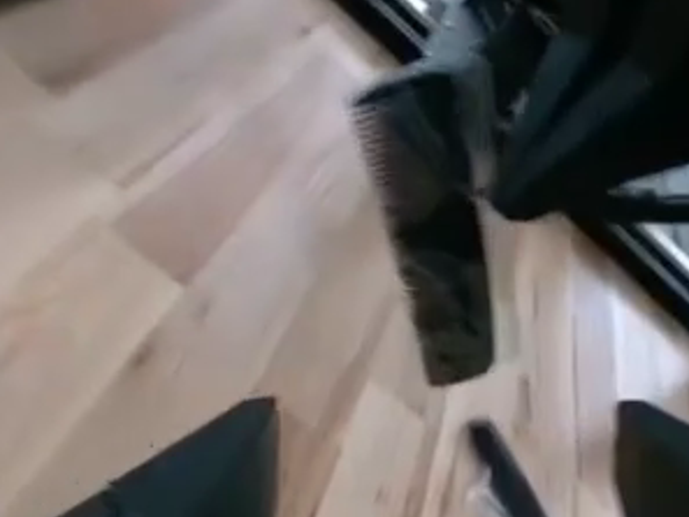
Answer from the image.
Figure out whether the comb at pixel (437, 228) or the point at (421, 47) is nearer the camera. The comb at pixel (437, 228), it seems.
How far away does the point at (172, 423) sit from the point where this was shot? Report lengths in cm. Roughly 25.8 cm.
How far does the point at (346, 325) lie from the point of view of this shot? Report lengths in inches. Close to 14.1 in.
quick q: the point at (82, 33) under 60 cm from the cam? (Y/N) Y
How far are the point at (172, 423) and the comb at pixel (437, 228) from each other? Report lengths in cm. Roughly 11.5 cm.
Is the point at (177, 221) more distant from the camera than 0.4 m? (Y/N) N
